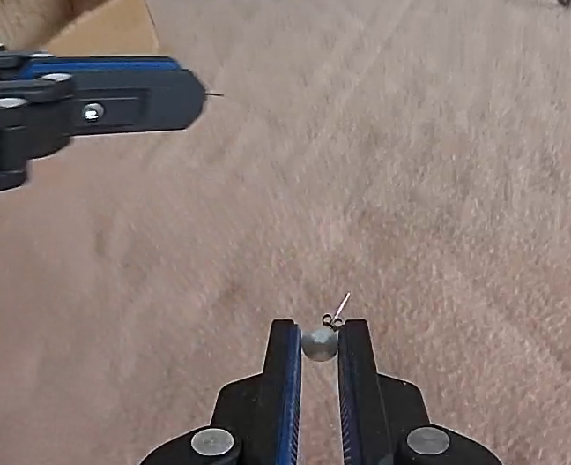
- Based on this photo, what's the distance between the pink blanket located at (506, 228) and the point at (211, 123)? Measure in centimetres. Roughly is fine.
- Estimated: 18 centimetres.
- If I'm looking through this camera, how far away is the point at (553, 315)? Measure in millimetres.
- Somewhere near 192 millimetres.
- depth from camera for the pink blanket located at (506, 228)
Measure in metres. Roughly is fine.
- That's 0.22 metres.
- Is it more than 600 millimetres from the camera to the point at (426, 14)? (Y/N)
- N
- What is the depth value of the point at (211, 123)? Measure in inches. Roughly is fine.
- Approximately 12 inches.
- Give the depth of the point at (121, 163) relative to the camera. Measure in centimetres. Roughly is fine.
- Depth: 31 centimetres.
